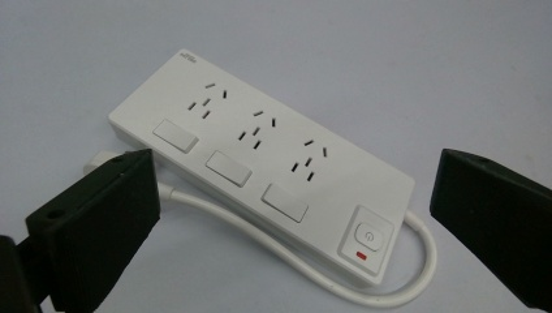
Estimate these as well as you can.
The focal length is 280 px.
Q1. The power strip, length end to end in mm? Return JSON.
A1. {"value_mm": 212}

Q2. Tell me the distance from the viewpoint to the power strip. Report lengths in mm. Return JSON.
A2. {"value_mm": 195}

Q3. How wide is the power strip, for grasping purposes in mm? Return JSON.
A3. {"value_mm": 86}

